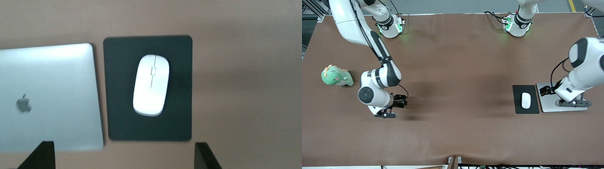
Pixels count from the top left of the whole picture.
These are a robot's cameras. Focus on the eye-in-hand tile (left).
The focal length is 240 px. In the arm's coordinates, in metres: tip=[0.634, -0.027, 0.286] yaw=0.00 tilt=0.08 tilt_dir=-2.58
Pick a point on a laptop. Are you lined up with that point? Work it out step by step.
Laptop: pixel (24, 97)
Going straight down, the gripper lands at: (144, 78)
Error right in the picture ~ -0.237 m
Error up in the picture ~ -0.038 m
Picture right, in the arm's axes = (cos(yaw), sin(yaw)) = (cos(0.00), sin(0.00)) = (1.000, 0.000)
Picture up, in the arm's axes = (-sin(yaw), cos(yaw)) = (0.000, 1.000)
Move = error right * picture right + error up * picture up = -0.237 * (1.000, 0.000) + (-0.038) * (0.000, 1.000) = (-0.237, -0.038) m
New position = tip + move = (0.634, -0.027) + (-0.237, -0.038) = (0.397, -0.065) m
Distance to move = sqrt((-0.237)**2 + (-0.038)**2) = 0.240 m
Lined up (within 0.02 m)? 0.240 >= 0.02, so no
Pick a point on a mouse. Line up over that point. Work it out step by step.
Mouse: pixel (151, 85)
Going straight down, the gripper lands at: (144, 78)
Error right in the picture ~ 0.012 m
Error up in the picture ~ -0.012 m
Picture right, in the arm's axes = (cos(yaw), sin(yaw)) = (cos(0.00), sin(0.00)) = (1.000, 0.000)
Picture up, in the arm's axes = (-sin(yaw), cos(yaw)) = (0.000, 1.000)
Move = error right * picture right + error up * picture up = 0.012 * (1.000, 0.000) + (-0.012) * (0.000, 1.000) = (0.012, -0.012) m
New position = tip + move = (0.634, -0.027) + (0.012, -0.012) = (0.646, -0.039) m
Distance to move = sqrt(0.012**2 + (-0.012)**2) = 0.017 m
Lined up before the move (within 0.02 m)? 0.017 < 0.02, so yes
